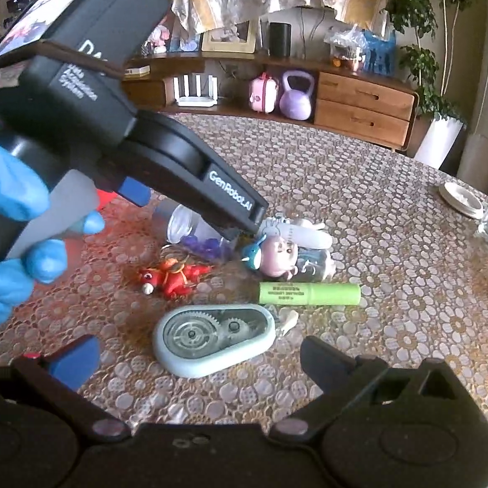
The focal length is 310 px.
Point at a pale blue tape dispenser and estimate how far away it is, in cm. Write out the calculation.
Position in the image: (214, 340)
Edges: (152, 343), (275, 338)
Size in pixels = √((275 - 152)² + (343 - 338)²) = 123 px
Physical size ≈ 7.9 cm
Distance from the camera = focal length × physical size / size in pixels = 310 × 7.9 / 123 = 19.9 cm
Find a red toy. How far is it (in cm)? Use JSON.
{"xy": [172, 277], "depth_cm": 23.5}
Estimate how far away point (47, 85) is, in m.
0.073
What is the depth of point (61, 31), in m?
0.068
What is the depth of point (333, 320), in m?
0.217
